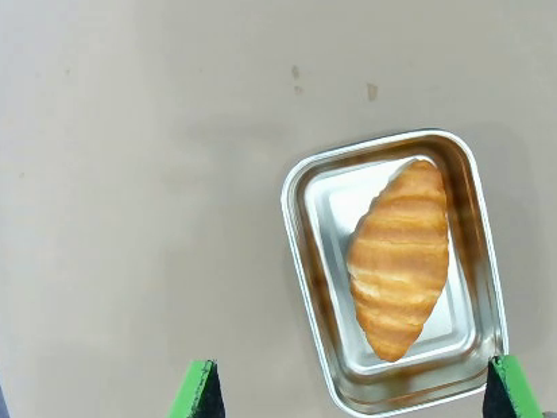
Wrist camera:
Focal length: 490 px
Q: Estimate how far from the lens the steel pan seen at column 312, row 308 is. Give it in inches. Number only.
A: 13.3
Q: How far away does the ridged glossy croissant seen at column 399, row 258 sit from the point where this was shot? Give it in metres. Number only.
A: 0.311
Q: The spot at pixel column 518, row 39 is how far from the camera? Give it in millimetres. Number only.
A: 328
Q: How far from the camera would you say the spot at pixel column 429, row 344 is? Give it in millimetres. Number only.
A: 356
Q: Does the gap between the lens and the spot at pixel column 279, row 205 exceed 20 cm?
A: yes
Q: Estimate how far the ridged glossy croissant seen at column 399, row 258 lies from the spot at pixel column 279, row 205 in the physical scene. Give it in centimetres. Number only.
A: 9.9
